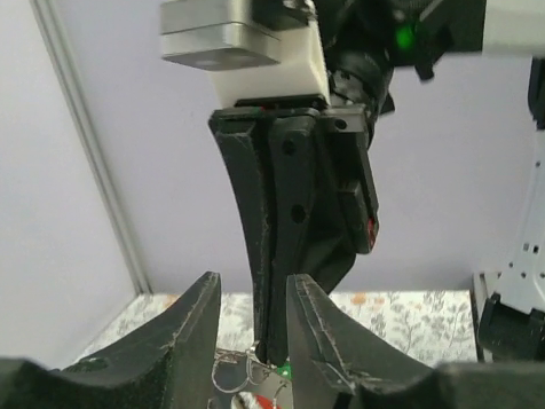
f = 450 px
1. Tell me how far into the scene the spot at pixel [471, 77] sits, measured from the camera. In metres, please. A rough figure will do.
0.71 metres.
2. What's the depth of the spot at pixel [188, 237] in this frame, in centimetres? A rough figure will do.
98 centimetres.
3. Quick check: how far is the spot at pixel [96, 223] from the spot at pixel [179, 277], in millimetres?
221 millimetres.
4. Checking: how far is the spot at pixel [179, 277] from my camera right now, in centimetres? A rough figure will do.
103 centimetres.
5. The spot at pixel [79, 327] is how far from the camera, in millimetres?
884 millimetres.
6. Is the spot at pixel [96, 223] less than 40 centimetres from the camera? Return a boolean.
False
